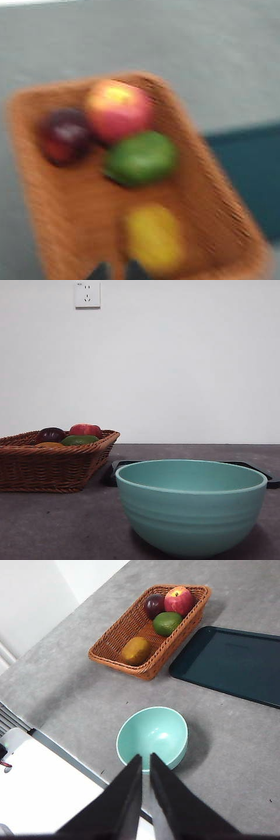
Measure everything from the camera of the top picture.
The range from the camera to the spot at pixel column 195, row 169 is 0.52 meters.
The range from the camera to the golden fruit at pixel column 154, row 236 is 0.45 meters.
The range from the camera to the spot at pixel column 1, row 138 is 0.60 meters.
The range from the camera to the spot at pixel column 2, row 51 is 0.72 meters.
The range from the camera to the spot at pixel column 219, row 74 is 0.73 meters.
